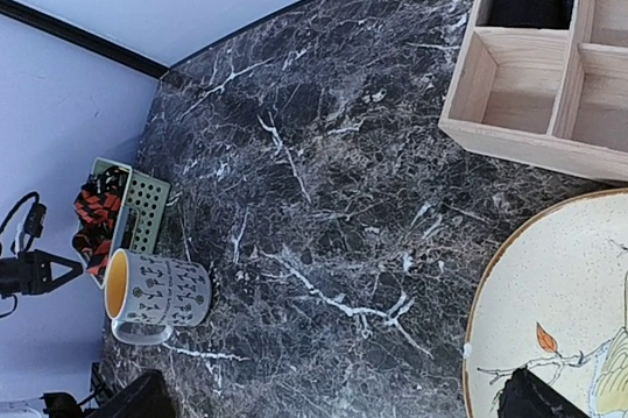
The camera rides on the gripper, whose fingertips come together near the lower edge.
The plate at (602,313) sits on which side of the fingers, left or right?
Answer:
Right
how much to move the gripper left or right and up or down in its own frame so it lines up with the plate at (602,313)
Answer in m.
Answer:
Right 0.16 m; down 0.06 m
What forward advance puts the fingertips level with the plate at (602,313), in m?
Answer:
0.09 m
